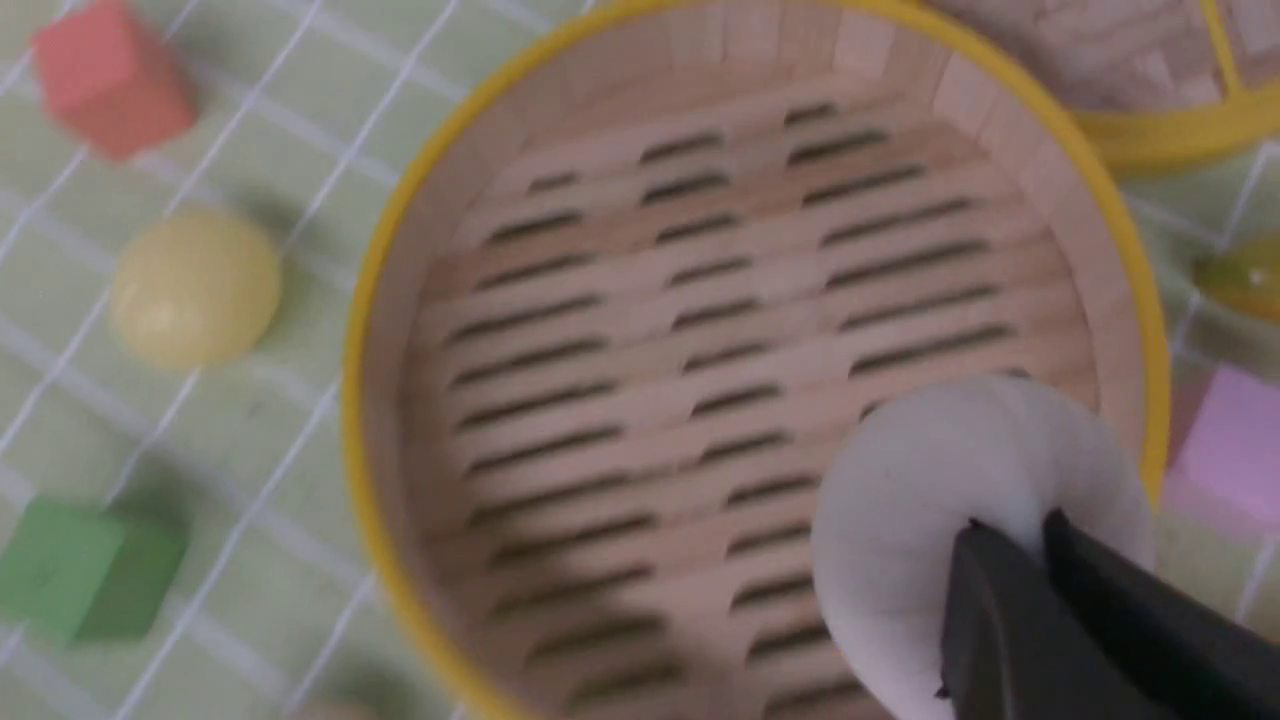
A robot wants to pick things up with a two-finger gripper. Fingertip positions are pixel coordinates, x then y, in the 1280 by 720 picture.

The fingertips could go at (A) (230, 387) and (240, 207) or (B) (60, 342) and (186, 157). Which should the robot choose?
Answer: A

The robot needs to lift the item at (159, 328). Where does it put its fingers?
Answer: [[146, 395], [276, 205]]

